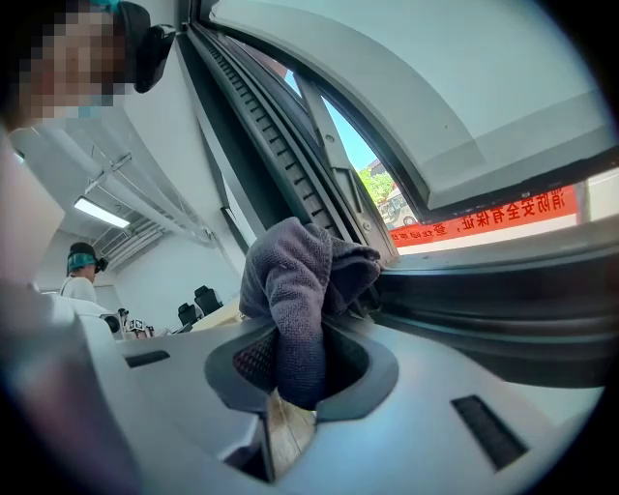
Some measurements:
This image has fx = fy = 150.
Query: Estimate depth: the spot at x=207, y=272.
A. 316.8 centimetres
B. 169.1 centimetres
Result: A
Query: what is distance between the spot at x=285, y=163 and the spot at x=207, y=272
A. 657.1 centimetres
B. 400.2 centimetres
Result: B
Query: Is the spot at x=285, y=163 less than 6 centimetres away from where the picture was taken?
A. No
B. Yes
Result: A
